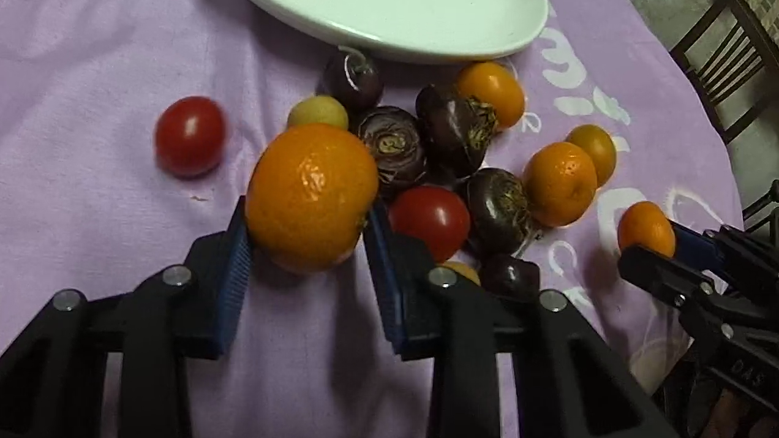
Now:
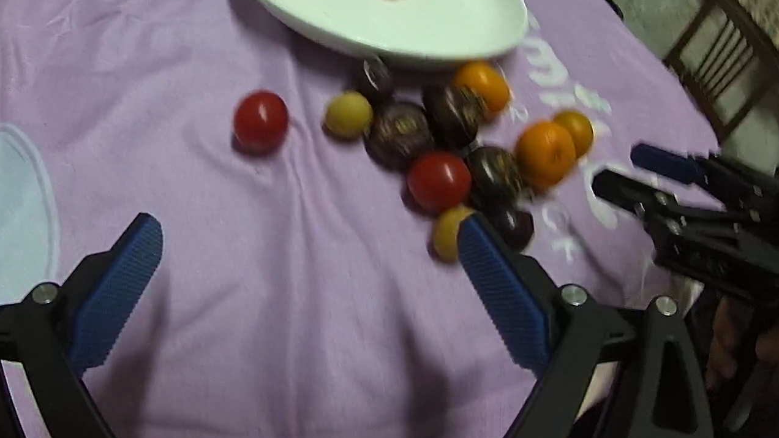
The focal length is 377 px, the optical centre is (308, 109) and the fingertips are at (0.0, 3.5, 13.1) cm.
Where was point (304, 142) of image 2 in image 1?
[256, 159]
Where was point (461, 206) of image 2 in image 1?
[455, 257]
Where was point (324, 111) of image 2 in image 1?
[287, 118]
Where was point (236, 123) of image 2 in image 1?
[158, 140]
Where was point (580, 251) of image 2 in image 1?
[589, 303]
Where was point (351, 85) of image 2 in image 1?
[325, 83]
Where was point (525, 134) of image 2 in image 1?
[539, 156]
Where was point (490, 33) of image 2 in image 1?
[503, 25]
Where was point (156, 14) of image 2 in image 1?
out of view
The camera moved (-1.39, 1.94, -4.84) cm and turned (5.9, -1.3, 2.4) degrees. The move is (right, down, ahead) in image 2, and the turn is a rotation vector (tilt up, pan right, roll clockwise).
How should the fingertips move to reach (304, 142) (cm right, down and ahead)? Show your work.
Match in image 1: (256, 159)
Lens distortion: small
Without the rotation = (256, 159) rotated by (-5.9, 1.3, -2.4) degrees = (267, 201)
Disparity in y = 201 - 142 = 59 px
Pixels from centre = 201 - 109 = 92 px
Depth = (focal length * move down - pixels from centre * move ahead) / disparity = (377 * 1.94 - 92 * (-4.84)) / 59 = (731.38 - (-445.28)) / 59 = 1176.66 / 59 = 19.9 cm
Right of the camera = (x - centre x) * depth / focal length = (304 - 308) * 19.9 / 377 = -0.2 cm
Down from the camera = (y - centre y) * depth / focal length = (142 - 109) * 19.9 / 377 = 1.7 cm
Offset = (right, down, depth) - fingertips = (-0.2, 1.7, 19.9) - (0.0, 3.5, 13.1) = (-0.2, -1.8, 6.8) cm
If I closed now, would that point be between the fingertips? no
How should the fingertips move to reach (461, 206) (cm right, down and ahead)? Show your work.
Match in image 1: (455, 257)
Lens distortion: large, but it mostly cancels out here
Without the rotation = (455, 257) rotated by (-5.9, 1.3, -2.4) degrees = (479, 299)
Disparity in y = 299 - 206 = 93 px
Pixels from centre = 299 - 109 = 190 px
Depth = (focal length * move down - pixels from centre * move ahead) / disparity = (377 * 1.94 - 190 * (-4.84)) / 93 = (731.38 - (-919.6)) / 93 = 1650.98 / 93 = 17.8 cm
Right of the camera ~ 7.8 cm
Down from the camera ~ 5.0 cm
Offset = (right, down, depth) - fingertips = (7.8, 5.0, 17.8) - (0.0, 3.5, 13.1) = (7.8, 1.5, 4.7) cm
If I closed now, would that point be between the fingertips? no
